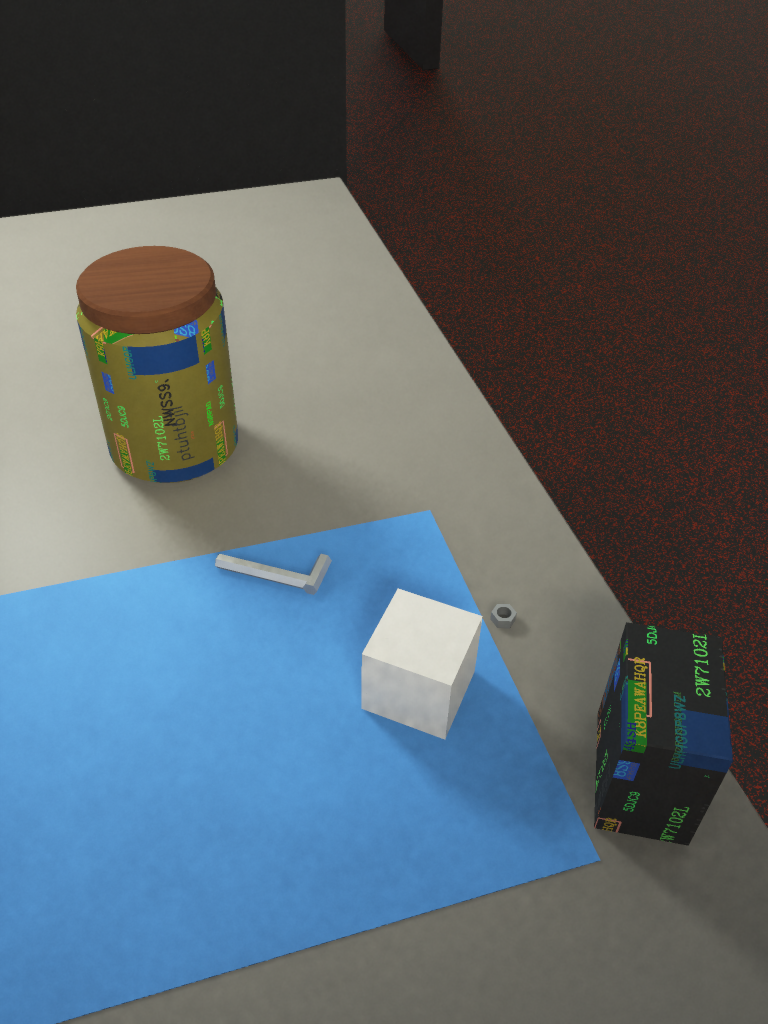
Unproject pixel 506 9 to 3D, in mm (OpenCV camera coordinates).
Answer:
(466, -1913, 3539)

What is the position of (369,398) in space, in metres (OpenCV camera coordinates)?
(-0.011, -0.085, 0.694)

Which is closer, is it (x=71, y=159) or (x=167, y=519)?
(x=167, y=519)

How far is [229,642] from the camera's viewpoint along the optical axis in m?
0.53

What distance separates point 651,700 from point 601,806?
6.2 centimetres

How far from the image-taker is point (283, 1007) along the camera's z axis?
0.39 meters

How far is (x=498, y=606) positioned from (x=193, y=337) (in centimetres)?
24.0

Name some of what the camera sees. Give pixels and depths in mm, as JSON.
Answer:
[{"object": "nut", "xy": [505, 611], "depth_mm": 544}, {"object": "jar", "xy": [158, 362], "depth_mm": 549}]

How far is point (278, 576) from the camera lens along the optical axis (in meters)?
0.55

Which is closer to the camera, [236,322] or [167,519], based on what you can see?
[167,519]

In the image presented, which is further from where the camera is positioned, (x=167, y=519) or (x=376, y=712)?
(x=167, y=519)

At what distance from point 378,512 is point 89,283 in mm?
225

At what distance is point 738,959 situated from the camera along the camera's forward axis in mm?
407

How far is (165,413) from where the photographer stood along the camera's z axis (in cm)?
57.5

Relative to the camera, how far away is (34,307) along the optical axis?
0.78 m

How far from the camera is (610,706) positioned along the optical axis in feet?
1.49

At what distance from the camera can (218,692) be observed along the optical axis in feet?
1.65

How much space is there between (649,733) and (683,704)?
0.077 feet
